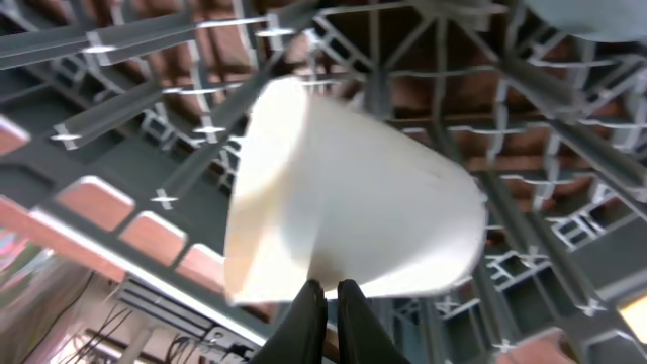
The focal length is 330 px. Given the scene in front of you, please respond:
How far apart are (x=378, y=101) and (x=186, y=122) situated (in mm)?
144

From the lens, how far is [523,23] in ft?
0.597

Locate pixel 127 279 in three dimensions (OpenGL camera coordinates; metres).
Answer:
(-0.204, -0.100, -0.337)

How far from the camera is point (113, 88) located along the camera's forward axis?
222mm

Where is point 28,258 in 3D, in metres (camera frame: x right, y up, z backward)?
(-0.878, -0.223, -0.962)

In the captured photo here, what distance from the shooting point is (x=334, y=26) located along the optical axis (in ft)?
0.633

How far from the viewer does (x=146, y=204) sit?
20.6 cm

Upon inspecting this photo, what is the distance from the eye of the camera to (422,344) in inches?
10.94

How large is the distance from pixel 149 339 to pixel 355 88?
1672 mm

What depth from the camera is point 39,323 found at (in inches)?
47.46

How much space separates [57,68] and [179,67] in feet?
0.284

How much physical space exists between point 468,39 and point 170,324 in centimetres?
39.6

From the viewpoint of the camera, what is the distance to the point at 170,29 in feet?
0.556

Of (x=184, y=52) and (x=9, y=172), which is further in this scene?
(x=184, y=52)

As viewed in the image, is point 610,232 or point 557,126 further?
point 610,232

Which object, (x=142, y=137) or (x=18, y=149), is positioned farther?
(x=142, y=137)

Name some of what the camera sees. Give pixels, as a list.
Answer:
- cream cup [354, 203]

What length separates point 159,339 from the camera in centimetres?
145.5
